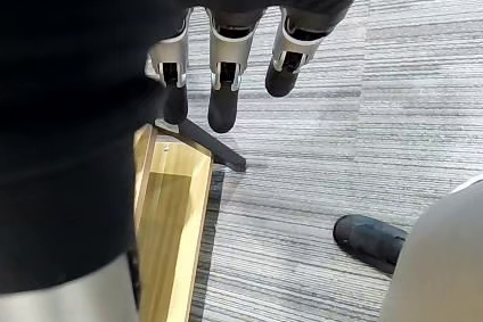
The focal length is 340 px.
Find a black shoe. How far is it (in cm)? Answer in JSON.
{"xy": [375, 242], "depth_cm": 49.3}
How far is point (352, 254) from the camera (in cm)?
51.6
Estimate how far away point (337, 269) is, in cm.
52.8
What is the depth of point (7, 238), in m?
0.05
